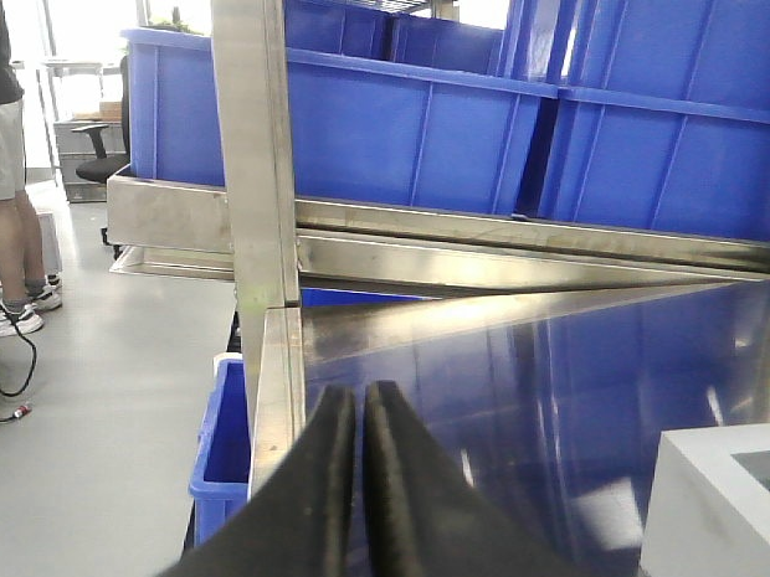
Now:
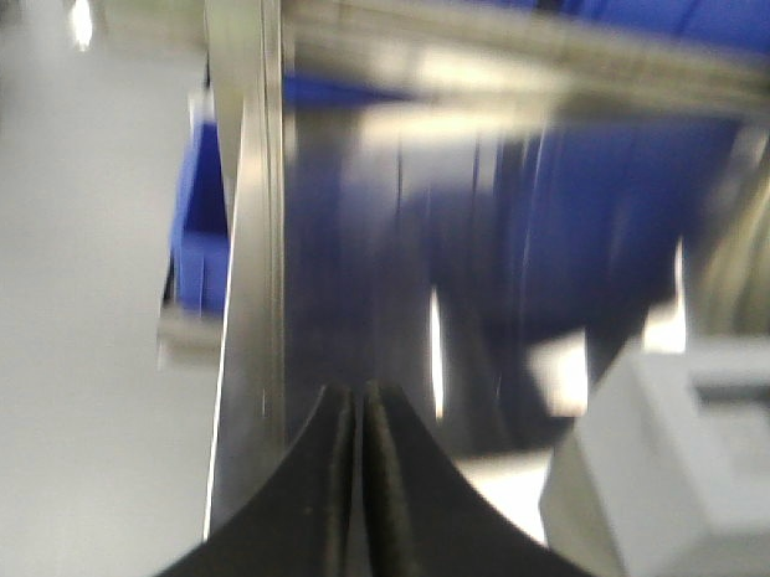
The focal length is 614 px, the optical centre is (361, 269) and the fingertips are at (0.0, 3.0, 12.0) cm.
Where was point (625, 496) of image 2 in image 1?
out of view
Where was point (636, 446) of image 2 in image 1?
[702, 539]
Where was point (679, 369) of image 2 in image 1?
[720, 447]
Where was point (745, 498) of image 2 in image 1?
out of view
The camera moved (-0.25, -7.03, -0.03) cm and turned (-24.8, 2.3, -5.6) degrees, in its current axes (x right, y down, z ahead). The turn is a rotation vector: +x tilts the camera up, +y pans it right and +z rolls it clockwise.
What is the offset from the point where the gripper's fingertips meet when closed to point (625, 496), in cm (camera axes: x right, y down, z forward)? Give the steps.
In image 1: out of view, so can't triangulate
Estimated depth ≈ 29.1 cm
Right of the camera ≈ 12.3 cm
Down from the camera ≈ 10.7 cm
From the fingertips = (right, down, depth) - fingertips = (12.3, 10.7, 29.1) - (0.0, 3.0, 12.0) = (12.3, 7.7, 17.1) cm
Would closing now pinch that exact spot? no
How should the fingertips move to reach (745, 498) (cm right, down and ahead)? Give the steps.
In image 1: out of view, so can't triangulate
Estimated depth ≈ 24.1 cm
Right of the camera ≈ 14.9 cm
Down from the camera ≈ 8.9 cm
From the fingertips = (right, down, depth) - fingertips = (14.9, 8.9, 24.1) - (0.0, 3.0, 12.0) = (14.9, 5.9, 12.1) cm
Would closing now pinch that exact spot? no
